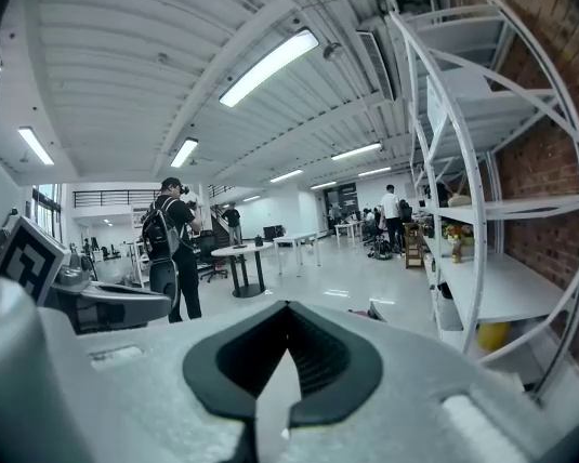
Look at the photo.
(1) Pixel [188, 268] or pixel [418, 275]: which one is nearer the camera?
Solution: pixel [188, 268]
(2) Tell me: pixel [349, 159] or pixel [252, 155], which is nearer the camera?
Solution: pixel [252, 155]
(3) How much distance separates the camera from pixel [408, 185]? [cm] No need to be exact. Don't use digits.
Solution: four hundred twenty-two centimetres
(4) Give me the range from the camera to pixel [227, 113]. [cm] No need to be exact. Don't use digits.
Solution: two hundred seven centimetres
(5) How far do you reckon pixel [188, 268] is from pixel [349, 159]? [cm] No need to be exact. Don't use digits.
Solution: four hundred sixty-four centimetres
